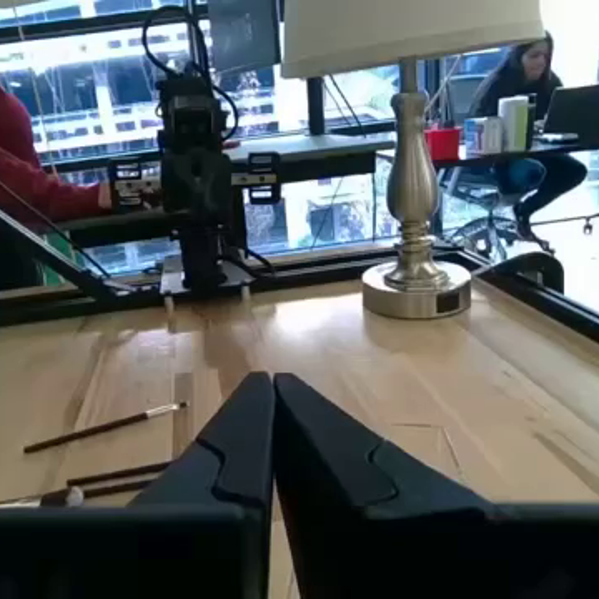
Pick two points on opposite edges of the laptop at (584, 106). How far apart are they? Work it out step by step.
Real span ≈ 23.7 cm
Edges: (583, 87), (588, 137)
Apparent span = √((588 − 583)² + (137 − 87)²) = 50 px
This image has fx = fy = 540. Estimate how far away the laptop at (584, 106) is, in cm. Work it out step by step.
Distance = focal length × real span / apparent span = 540 × 23.7 / 50 = 256.0 cm
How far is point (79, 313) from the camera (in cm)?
76.4
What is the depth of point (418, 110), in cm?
58.7
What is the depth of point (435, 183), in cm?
61.3
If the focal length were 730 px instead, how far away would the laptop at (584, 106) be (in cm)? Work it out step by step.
Distance = focal length × real span / apparent span = 730 × 23.7 / 50 = 346.0 cm
